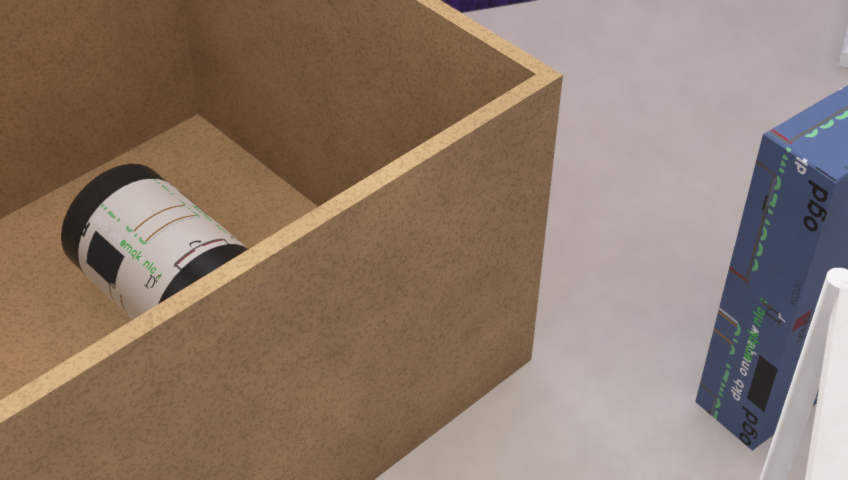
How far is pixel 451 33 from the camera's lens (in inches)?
21.40

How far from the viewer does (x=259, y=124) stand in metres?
0.708

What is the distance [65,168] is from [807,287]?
0.391 metres

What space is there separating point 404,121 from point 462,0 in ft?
2.110

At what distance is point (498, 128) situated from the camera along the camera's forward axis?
503 mm

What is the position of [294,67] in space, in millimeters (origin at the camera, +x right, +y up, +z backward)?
(-63, 84, -651)

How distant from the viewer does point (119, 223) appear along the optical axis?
0.612 metres

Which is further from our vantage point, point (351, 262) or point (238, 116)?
point (238, 116)

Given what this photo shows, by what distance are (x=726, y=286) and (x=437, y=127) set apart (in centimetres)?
14.2

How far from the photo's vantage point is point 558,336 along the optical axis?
646mm

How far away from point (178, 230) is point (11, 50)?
0.129m

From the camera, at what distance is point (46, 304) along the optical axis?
0.652m

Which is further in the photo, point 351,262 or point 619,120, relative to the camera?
point 619,120

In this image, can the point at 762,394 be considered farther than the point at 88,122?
No

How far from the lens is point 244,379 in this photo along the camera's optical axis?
1.546ft

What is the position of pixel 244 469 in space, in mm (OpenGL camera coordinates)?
(-68, -87, -503)

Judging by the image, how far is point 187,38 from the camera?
2.364 feet

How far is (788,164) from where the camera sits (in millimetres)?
500

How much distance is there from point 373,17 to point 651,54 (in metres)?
0.281

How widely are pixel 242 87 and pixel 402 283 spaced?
0.229 meters

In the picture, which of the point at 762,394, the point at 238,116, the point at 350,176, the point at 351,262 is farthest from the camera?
the point at 238,116

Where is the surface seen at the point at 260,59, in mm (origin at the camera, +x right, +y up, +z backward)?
(-83, 91, -673)

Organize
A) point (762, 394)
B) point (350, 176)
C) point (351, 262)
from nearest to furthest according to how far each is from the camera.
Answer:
point (351, 262) → point (762, 394) → point (350, 176)
